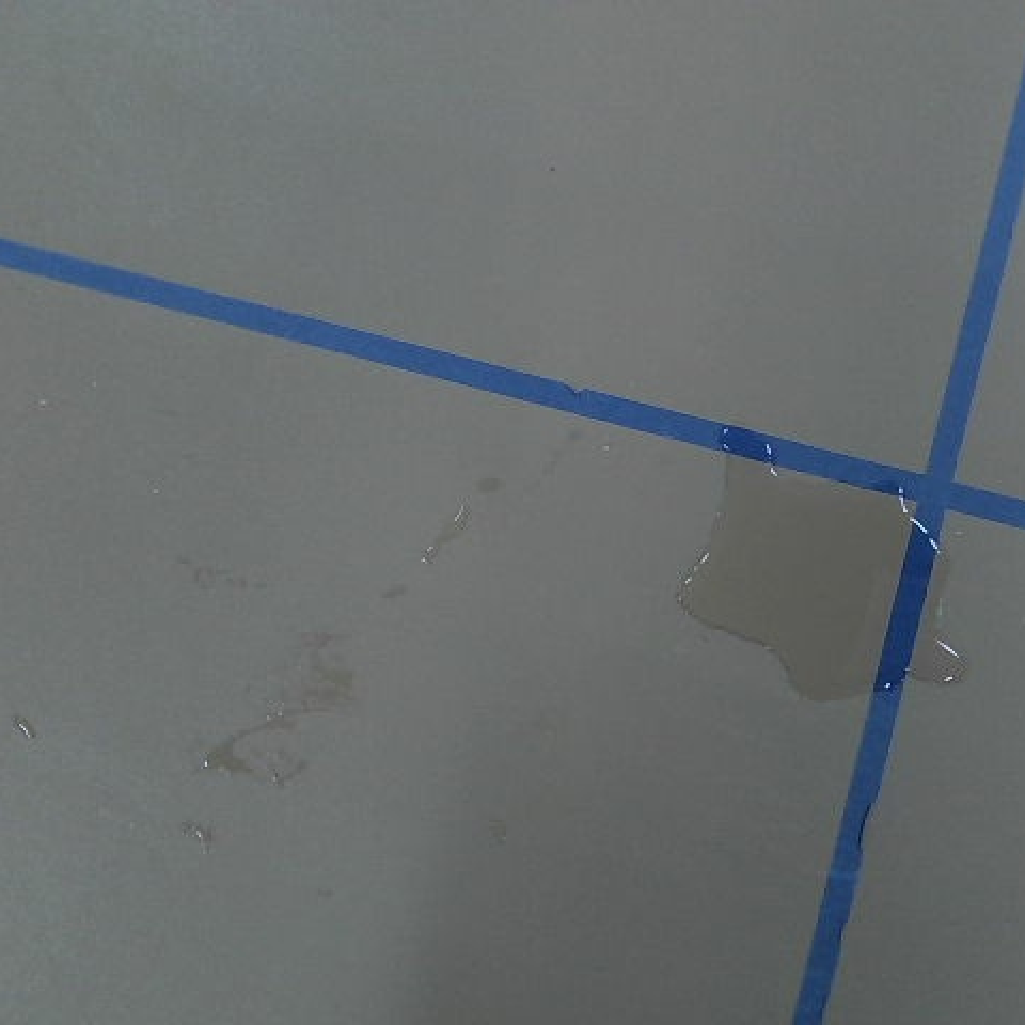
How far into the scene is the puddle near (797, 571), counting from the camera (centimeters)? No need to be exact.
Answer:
35 centimeters
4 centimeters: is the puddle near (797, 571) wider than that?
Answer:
Yes
